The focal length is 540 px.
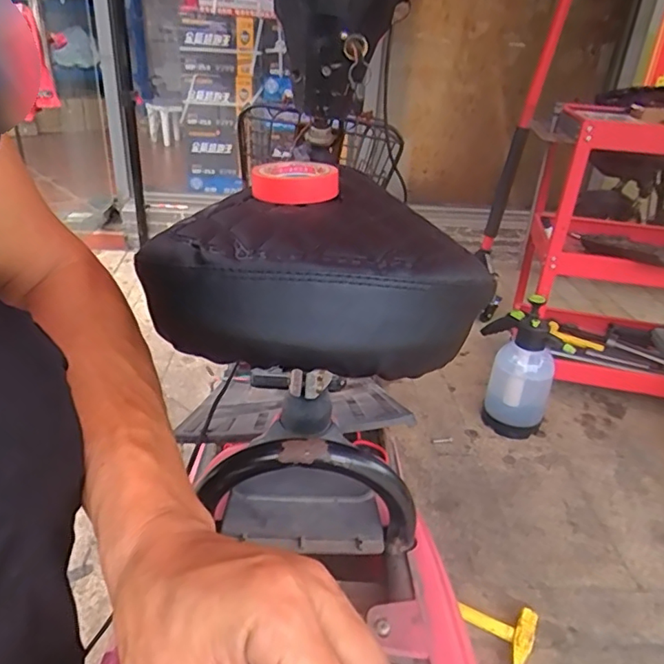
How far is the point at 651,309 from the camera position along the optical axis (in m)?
2.157

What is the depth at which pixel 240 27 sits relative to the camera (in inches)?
69.15

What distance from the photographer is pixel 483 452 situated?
127.5cm

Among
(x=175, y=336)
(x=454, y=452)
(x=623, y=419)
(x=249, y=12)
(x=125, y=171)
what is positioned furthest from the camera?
(x=125, y=171)

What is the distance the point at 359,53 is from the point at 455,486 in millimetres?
915

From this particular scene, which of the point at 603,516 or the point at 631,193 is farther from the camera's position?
the point at 631,193

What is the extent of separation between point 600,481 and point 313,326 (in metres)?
1.201

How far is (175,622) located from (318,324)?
14.0cm

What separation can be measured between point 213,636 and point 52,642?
15.3 centimetres

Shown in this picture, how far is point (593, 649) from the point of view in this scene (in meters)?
0.870

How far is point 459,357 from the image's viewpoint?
1.642m

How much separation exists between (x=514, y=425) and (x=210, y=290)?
4.004 feet

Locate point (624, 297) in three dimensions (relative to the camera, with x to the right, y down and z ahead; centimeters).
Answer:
(117.3, -14.0, 216.7)

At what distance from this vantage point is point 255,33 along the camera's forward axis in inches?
70.16

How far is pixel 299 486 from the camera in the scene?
41.2 cm

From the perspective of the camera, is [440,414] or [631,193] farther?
[631,193]

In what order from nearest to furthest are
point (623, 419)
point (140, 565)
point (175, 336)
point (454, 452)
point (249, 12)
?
point (140, 565) → point (175, 336) → point (454, 452) → point (623, 419) → point (249, 12)

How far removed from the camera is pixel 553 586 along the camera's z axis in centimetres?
97.8

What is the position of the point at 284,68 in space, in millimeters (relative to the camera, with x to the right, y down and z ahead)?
(-162, -891, 1826)

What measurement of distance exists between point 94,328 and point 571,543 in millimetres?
1059

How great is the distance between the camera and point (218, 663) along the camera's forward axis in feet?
0.612

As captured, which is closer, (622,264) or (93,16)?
(622,264)

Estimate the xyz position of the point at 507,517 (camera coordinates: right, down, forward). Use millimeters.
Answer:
(364, 384, 1118)
